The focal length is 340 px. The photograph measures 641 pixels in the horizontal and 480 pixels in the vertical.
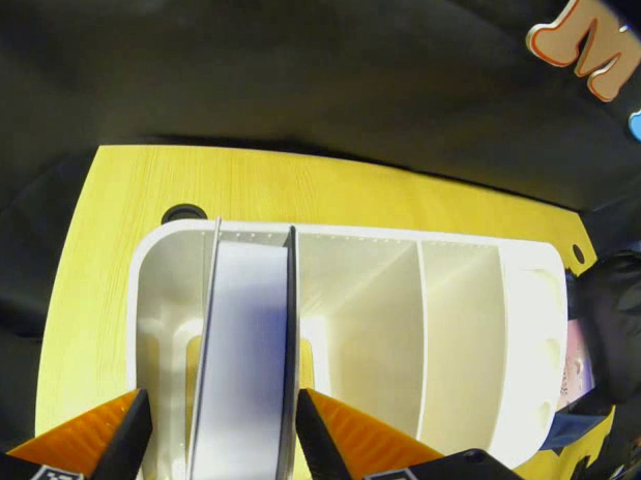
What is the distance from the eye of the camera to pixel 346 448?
0.289ft

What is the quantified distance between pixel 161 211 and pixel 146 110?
0.12 meters

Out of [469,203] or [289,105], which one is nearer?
[289,105]

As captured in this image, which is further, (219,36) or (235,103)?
(235,103)

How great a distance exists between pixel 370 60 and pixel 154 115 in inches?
8.73

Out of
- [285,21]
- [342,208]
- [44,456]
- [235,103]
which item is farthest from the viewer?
[342,208]

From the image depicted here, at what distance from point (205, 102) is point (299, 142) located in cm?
12.8

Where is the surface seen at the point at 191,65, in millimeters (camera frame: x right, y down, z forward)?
(-100, -177, 238)

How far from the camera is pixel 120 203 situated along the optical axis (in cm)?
30.5

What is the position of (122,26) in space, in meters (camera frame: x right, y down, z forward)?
(-0.136, -0.200, 0.176)

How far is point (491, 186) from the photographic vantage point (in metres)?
0.57

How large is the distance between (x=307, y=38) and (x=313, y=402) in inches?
11.51

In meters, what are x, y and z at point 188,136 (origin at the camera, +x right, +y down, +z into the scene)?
(-0.138, -0.134, 0.329)

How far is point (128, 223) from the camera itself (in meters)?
0.30

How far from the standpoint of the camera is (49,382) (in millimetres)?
200

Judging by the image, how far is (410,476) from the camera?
0.06 meters

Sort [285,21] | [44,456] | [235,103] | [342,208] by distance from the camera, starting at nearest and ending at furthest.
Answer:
[44,456], [285,21], [235,103], [342,208]

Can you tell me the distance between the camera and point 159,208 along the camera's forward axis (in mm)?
322

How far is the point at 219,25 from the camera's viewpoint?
205mm

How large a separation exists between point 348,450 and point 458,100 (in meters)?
0.38

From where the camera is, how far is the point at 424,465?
69mm

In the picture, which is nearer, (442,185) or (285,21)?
(285,21)

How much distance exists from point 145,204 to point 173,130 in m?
0.10
